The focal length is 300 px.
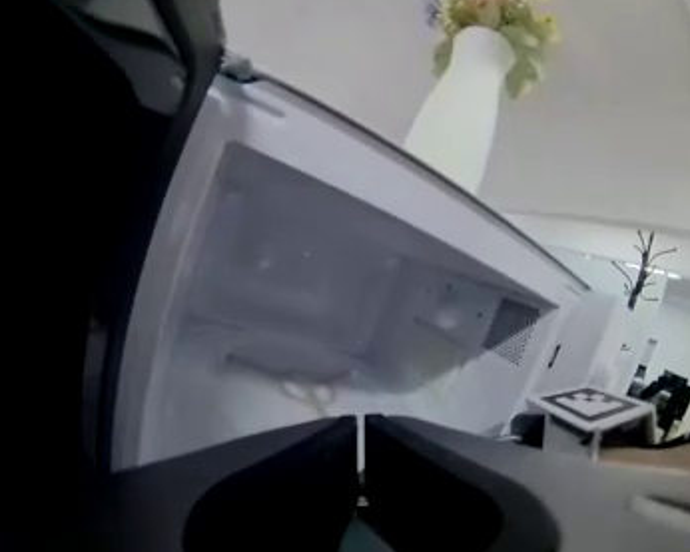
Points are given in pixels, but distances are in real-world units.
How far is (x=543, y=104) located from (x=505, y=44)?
9.679 ft

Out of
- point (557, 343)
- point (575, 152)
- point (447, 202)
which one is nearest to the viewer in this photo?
point (447, 202)

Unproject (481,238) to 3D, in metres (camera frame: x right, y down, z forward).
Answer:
(0.091, -0.025, 0.189)

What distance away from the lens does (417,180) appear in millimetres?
161

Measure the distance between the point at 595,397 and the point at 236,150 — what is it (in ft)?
0.956

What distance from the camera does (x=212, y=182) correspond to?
128 mm

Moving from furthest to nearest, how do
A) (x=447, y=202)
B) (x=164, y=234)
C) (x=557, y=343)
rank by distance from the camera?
(x=557, y=343) → (x=447, y=202) → (x=164, y=234)

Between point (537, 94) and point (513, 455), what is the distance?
10.803 feet

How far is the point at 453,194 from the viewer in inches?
6.79

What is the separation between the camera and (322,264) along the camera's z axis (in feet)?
1.427

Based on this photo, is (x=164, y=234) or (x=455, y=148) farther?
(x=455, y=148)

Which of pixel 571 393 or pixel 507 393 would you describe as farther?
pixel 507 393

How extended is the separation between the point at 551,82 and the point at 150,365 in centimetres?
325.7

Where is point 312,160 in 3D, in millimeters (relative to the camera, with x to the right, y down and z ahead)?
(-16, -55, 138)

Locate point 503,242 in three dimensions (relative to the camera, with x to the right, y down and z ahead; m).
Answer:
(0.112, -0.024, 0.198)

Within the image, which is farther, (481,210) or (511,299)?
(511,299)

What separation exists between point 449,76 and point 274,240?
0.292 metres

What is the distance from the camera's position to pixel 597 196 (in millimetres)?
2248

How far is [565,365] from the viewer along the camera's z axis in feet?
0.787

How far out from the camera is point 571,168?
7.839 feet

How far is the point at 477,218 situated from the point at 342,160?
98 millimetres

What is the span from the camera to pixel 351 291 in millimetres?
463

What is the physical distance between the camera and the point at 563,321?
24.4 centimetres
